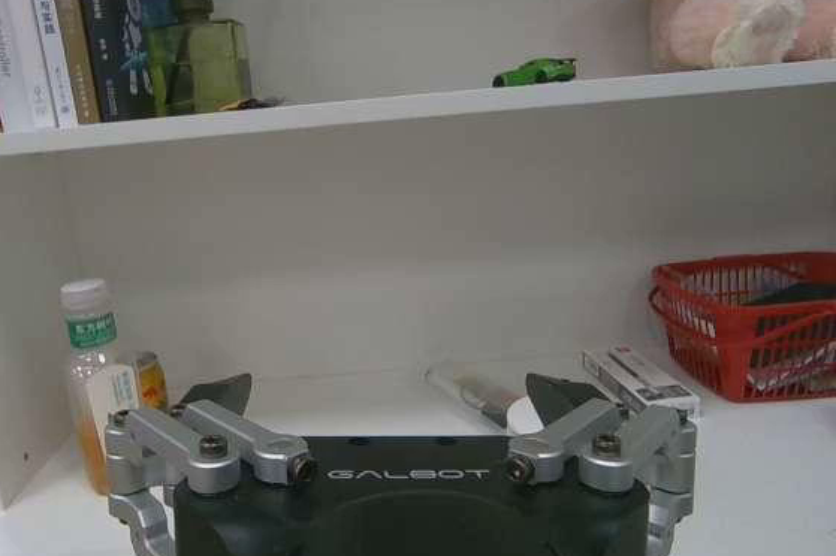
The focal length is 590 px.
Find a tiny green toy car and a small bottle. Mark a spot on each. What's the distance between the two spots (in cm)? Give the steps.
Tiny green toy car: pixel (539, 70), depth ~ 53.4 cm
Small bottle: pixel (103, 384), depth ~ 53.8 cm
Gap across the image ~ 49.1 cm
Depth gap = 53.8 - 53.4 = 0.4 cm
Distance = sqrt(gap across the image**2 + depth gap**2) = sqrt(49.1**2 + 0.4**2) = 49.1 cm
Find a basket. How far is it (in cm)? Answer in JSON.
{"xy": [770, 353], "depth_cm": 59.7}
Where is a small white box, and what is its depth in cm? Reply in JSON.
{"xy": [642, 384], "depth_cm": 63.4}
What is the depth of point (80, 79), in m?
0.513
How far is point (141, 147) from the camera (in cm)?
70.9
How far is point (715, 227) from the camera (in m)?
0.742
